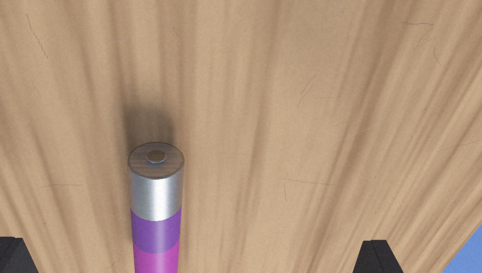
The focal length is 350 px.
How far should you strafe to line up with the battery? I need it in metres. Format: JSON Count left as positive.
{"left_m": 0.014}
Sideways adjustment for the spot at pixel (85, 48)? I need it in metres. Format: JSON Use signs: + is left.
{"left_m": 0.029}
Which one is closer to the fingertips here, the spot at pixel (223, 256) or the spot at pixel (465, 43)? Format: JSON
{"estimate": "spot at pixel (223, 256)"}
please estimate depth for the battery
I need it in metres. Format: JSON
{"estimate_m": 0.114}
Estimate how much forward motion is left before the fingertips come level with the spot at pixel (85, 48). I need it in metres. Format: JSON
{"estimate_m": 0.025}
